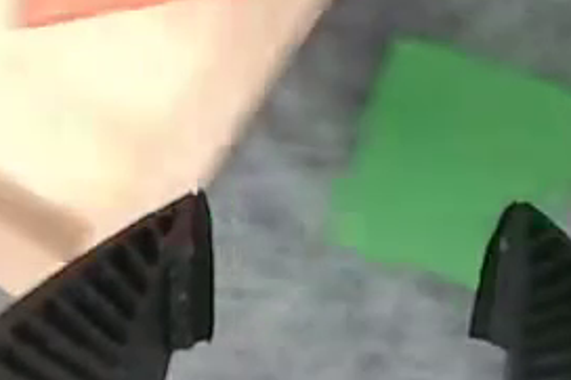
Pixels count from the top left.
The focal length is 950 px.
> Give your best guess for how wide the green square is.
0.035 metres
